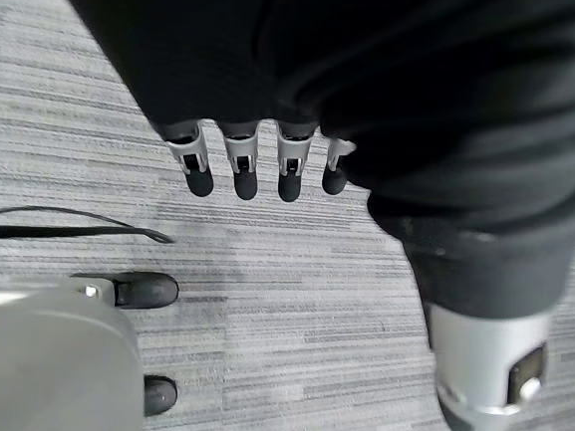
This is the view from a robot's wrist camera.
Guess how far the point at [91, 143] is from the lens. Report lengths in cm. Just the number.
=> 53.9
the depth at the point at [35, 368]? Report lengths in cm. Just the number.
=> 18.5
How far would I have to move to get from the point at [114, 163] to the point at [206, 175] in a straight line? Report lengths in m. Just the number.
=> 0.456
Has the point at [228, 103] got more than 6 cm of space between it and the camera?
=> Yes
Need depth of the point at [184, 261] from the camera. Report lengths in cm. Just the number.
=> 56.8
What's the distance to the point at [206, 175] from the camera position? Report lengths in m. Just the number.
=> 0.177
